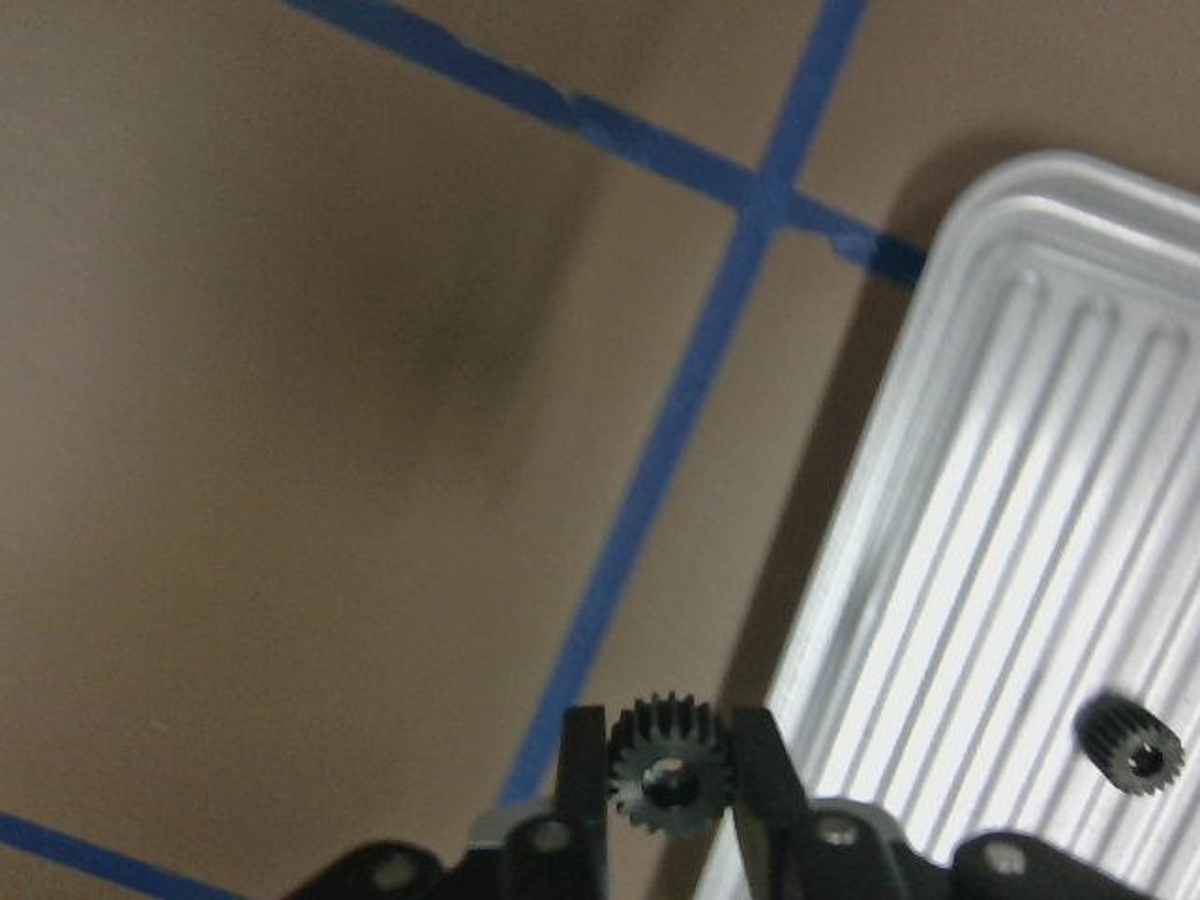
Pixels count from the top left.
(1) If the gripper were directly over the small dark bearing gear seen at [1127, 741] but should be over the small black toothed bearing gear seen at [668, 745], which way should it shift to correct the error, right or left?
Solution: left
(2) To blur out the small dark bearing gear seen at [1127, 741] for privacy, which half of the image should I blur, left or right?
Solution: right
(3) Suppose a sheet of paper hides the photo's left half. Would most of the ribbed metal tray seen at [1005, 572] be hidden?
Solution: no
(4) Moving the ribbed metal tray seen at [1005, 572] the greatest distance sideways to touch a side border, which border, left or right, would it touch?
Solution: left
